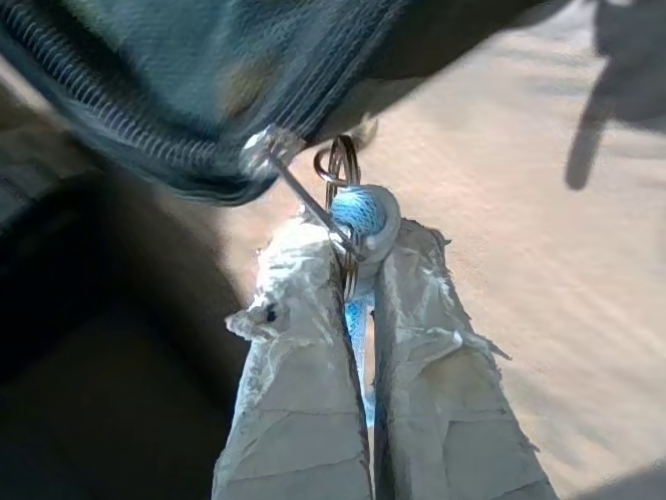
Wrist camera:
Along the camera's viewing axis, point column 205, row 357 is 55.4 cm out.
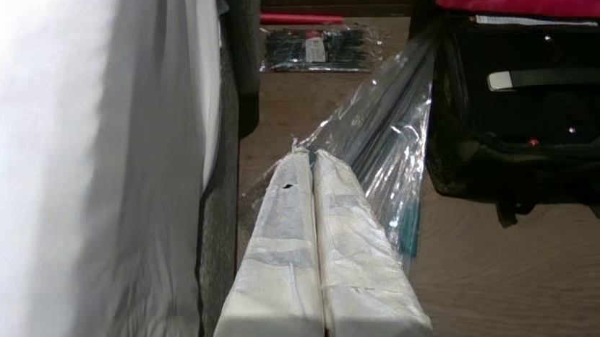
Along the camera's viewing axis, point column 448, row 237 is 75.9 cm out.
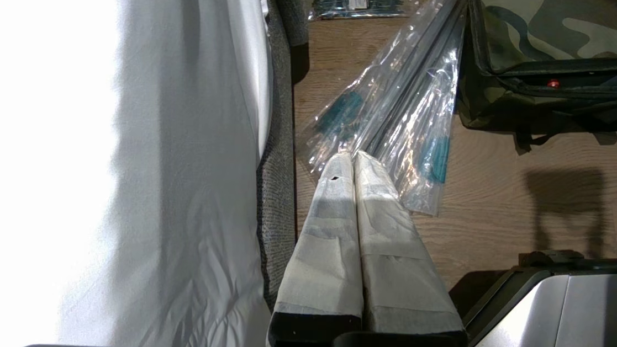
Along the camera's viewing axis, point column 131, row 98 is 15.8 cm out.
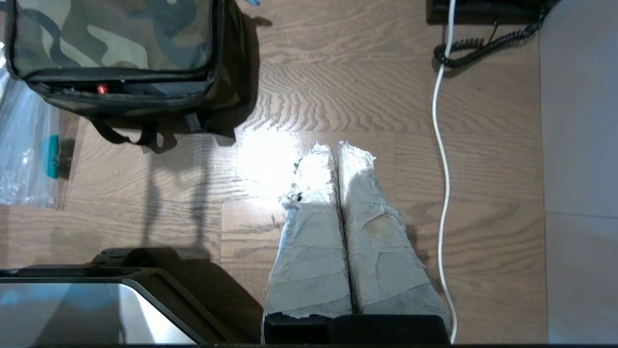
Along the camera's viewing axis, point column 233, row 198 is 65.2 cm out.
